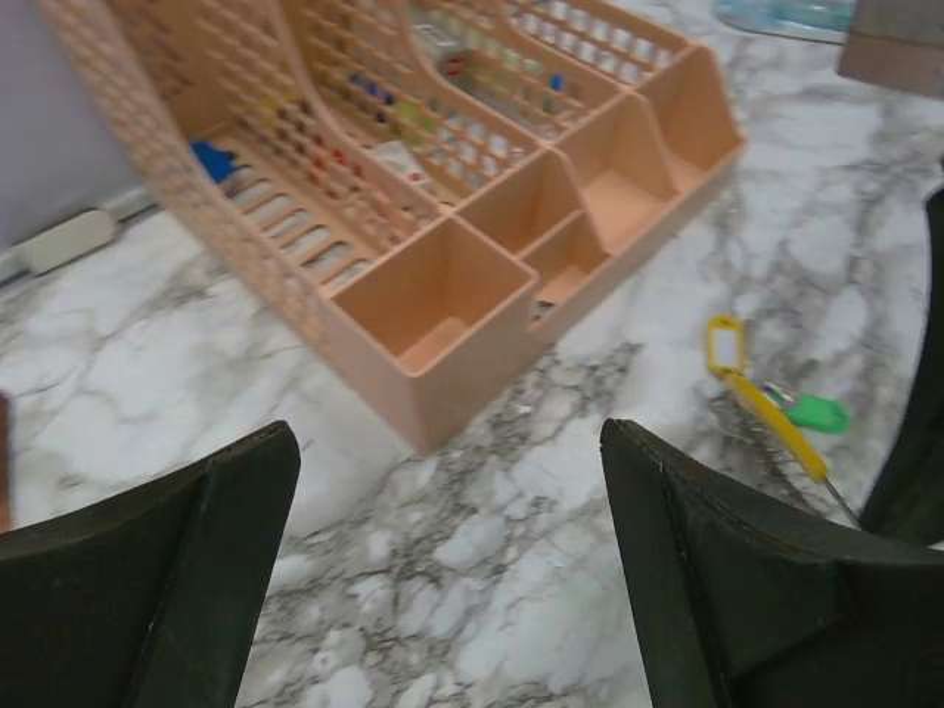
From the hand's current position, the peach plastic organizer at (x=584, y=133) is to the right.
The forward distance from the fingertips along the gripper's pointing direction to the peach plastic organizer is 26 cm.
